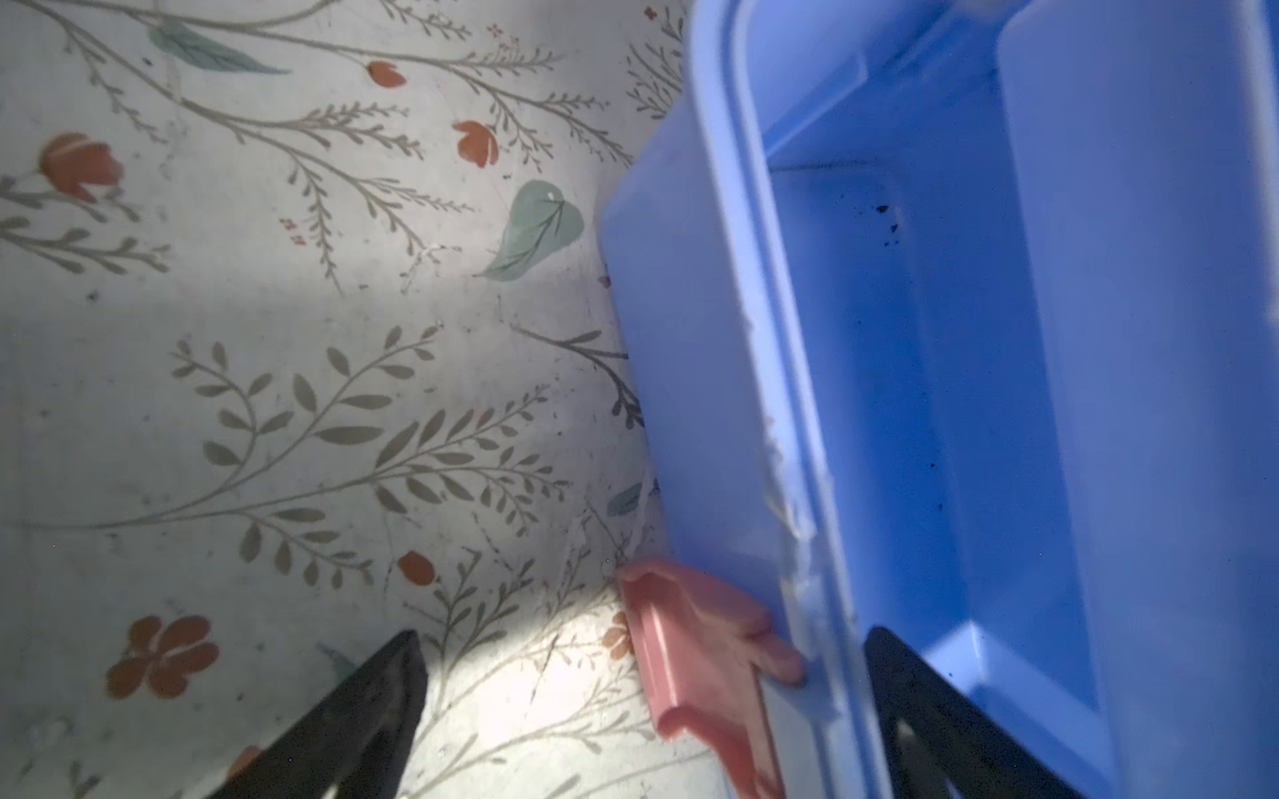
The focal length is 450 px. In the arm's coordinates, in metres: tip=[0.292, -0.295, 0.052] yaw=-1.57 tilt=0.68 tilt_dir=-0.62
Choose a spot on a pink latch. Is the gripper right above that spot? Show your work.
Pink latch: pixel (677, 617)
Going straight down, the gripper lands at: (578, 597)
Gap right in the picture ≈ 0.017 m
Gap up in the picture ≈ 0.000 m
Picture right, in the arm's axes = (cos(yaw), sin(yaw)) = (cos(-1.57), sin(-1.57)) = (0.001, -1.000)
Picture up, in the arm's axes = (-sin(yaw), cos(yaw)) = (1.000, 0.001)
Move = gap right * picture right + gap up * picture up = 0.017 * (0.001, -1.000) + 0.000 * (1.000, 0.001) = (0.000, -0.017) m
Target = tip + move = (0.292, -0.295) + (0.000, -0.017) = (0.292, -0.312) m
Distance to move = sqrt(0.000^2 + (-0.017)^2) = 0.017 m
Lined up (within 0.02 m)? 0.017 < 0.02, so yes
